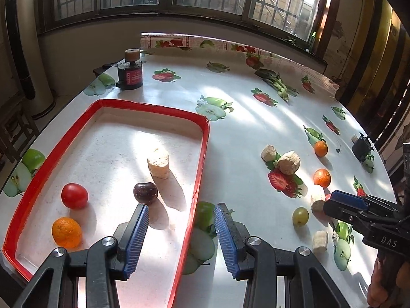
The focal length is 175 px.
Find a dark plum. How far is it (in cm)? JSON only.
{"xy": [145, 193], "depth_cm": 18.8}
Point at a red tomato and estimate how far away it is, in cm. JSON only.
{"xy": [75, 195], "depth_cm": 17.2}
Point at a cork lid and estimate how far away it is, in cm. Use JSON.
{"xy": [131, 55], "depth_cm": 31.3}
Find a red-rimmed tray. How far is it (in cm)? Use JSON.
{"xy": [201, 158], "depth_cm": 23.5}
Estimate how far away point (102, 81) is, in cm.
35.6
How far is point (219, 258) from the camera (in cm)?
17.2
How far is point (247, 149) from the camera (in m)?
0.28
